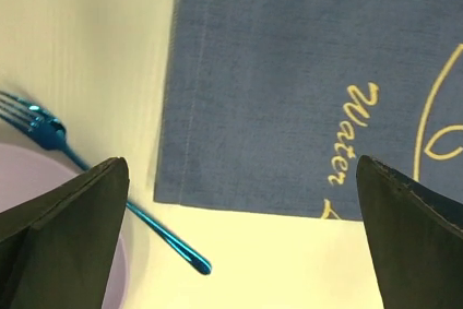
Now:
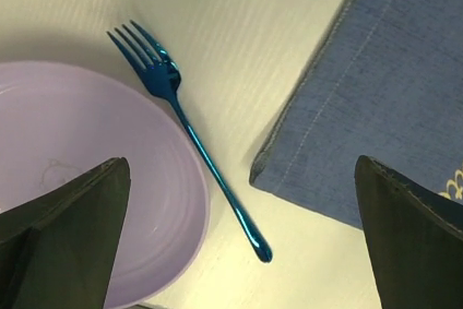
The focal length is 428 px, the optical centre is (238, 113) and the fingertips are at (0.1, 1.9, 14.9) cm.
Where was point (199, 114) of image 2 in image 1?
[93, 153]
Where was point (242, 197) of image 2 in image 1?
[159, 216]
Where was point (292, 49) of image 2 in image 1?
[147, 74]
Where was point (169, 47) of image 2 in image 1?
[45, 103]
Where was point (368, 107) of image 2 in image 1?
[229, 101]
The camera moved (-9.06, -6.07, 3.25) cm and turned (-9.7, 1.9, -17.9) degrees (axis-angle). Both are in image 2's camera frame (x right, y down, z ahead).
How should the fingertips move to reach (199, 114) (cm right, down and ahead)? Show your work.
In image 1: (93, 153)
Lens distortion: small
With the camera's turn undone = (93, 153) rotated by (9.7, -1.9, 17.9) degrees = (82, 32)
Parallax in x = 82 - 199 = -117 px
Pixels from centre = 82 - 238 = -156 px
Depth = (focal length · move right - pixels from centre · move ahead) / parallax = (428 · (-9.06) - (-156) · 3.25) / (-117) = (-3877.68 - (-507)) / (-117) = -3370.68 / (-117) = 28.8 cm
Right of the camera = (x - centre x) · depth / focal length = (199 - 238) · 28.8 / 428 = -2.6 cm
Down from the camera = (y - centre y) · depth / focal length = (114 - 113) · 28.8 / 428 = 0.1 cm
Offset = (right, down, depth) - fingertips = (-2.6, 0.1, 28.8) - (0.1, 1.9, 14.9) = (-2.7, -1.8, 13.9) cm
Is that point where the fingertips would close? no
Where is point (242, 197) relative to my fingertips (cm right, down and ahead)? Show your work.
In image 1: (159, 216)
Lens distortion: small
With the camera's turn undone = (159, 216) rotated by (9.7, -1.9, 17.9) degrees = (130, 113)
Parallax in x = 130 - 242 = -112 px
Pixels from centre = 130 - 238 = -108 px
Depth = (focal length · move right - pixels from centre · move ahead) / parallax = (428 · (-9.06) - (-108) · 3.25) / (-112) = (-3877.68 - (-351)) / (-112) = -3526.68 / (-112) = 31.5 cm
Right of the camera = (x - centre x) · depth / focal length = (242 - 238) · 31.5 / 428 = 0.3 cm
Down from the camera = (y - centre y) · depth / focal length = (197 - 113) · 31.5 / 428 = 6.2 cm
Offset = (right, down, depth) - fingertips = (0.3, 6.2, 31.5) - (0.1, 1.9, 14.9) = (0.2, 4.3, 16.6) cm
Is that point where the fingertips would close? no
